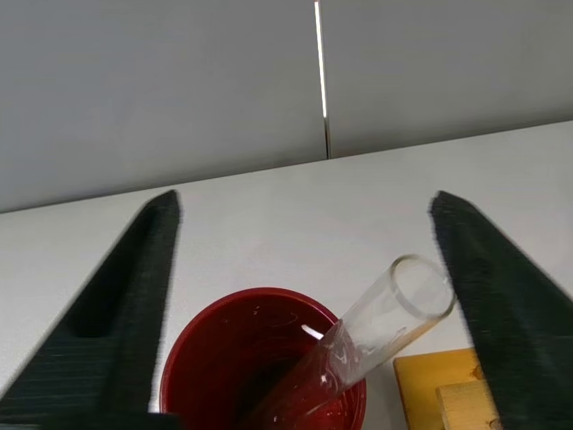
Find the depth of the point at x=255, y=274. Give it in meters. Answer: approx. 0.294 m
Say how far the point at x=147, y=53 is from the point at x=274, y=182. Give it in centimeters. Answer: approx. 12.8 cm
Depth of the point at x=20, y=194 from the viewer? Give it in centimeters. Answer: approx. 34.1 cm
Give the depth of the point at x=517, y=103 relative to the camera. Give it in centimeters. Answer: approx. 31.8 cm
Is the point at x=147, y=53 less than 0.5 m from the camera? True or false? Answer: true
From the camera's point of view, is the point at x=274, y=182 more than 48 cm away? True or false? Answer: false
